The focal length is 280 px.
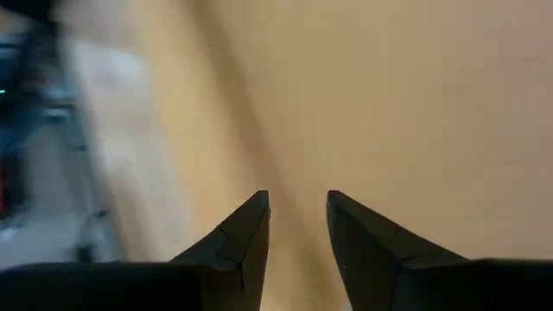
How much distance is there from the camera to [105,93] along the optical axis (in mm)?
313

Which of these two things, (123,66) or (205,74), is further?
(123,66)

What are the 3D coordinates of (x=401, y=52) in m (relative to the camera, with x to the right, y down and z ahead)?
(0.064, -0.053, 0.141)

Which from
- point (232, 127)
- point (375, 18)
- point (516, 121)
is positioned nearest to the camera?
point (516, 121)

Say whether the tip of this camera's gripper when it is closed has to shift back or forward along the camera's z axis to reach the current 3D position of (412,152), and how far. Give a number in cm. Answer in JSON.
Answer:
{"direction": "forward", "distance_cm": 2.8}

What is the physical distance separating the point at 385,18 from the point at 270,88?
0.078 metres

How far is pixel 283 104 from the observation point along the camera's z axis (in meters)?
0.180

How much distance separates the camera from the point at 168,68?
24.8 centimetres

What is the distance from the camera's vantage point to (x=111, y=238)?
295 mm

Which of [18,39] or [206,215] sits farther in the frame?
[18,39]

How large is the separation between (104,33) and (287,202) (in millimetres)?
302

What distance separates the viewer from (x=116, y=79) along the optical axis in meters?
0.301

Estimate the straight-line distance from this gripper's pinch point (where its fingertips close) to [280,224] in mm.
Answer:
74

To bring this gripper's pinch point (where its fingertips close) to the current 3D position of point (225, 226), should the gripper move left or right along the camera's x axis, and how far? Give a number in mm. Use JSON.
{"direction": "left", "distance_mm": 24}

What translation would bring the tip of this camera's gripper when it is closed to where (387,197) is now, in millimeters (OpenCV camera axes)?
(46, 2, 34)

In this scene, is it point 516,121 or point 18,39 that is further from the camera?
point 18,39

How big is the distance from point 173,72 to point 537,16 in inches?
9.30

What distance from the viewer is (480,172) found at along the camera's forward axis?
12.2 cm

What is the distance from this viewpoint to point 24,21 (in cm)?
39.8

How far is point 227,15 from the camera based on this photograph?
0.691ft

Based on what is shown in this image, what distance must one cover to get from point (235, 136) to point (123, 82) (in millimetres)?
172

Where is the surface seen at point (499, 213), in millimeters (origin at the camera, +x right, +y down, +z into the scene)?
(95, 24, 117)

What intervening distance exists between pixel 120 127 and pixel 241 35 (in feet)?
0.569

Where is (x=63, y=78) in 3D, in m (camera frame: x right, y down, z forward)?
(-0.292, -0.108, 0.384)

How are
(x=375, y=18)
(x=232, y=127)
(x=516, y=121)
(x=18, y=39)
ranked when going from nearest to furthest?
(x=516, y=121) < (x=375, y=18) < (x=232, y=127) < (x=18, y=39)

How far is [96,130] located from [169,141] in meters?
0.141

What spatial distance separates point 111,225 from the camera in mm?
295
